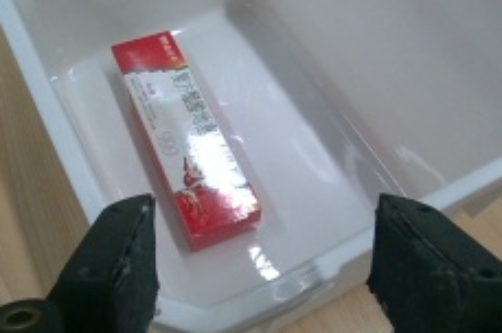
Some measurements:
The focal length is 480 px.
Question: teleop here, will the red box at [213, 198] fit between the pads at 7 cm open? Write 1 for yes and 0 for no.
Answer: 1

Question: Say the depth of the red box at [213, 198]. Measure in centimetres. Leave out the unit.
Answer: 25.3

